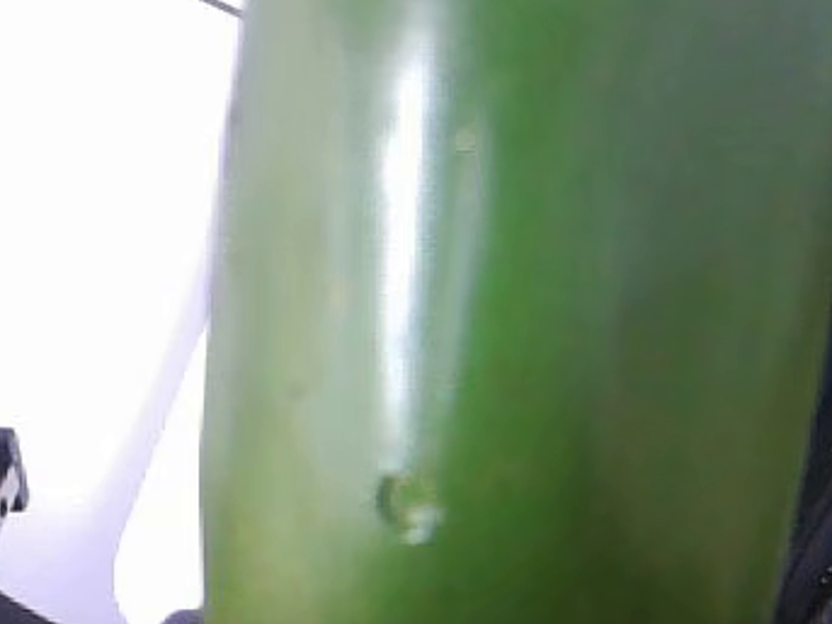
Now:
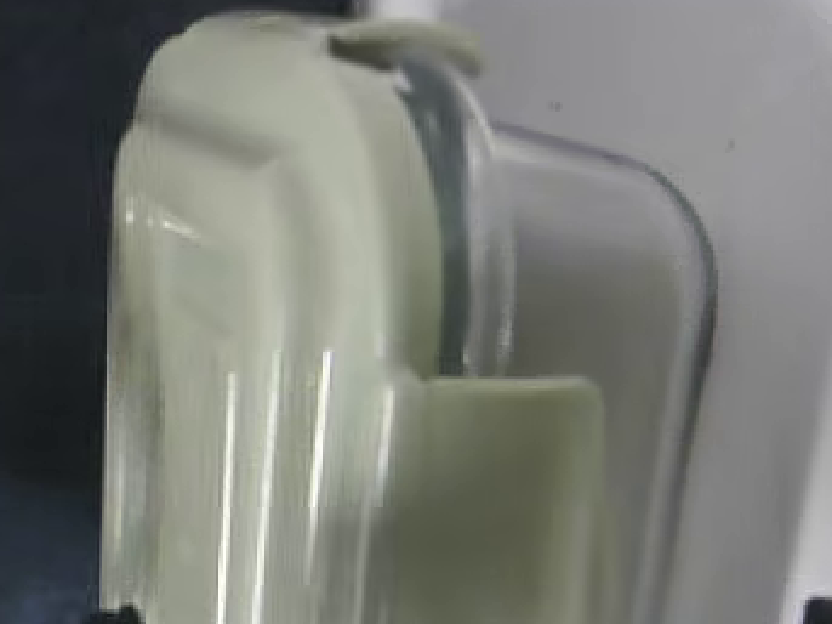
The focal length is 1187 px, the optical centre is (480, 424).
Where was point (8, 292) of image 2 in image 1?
out of view
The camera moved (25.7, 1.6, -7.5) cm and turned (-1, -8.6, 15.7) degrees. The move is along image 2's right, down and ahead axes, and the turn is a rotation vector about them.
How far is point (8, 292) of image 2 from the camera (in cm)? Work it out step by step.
Match in image 1: out of view, so can't triangulate
Estimated depth ≈ 22.3 cm
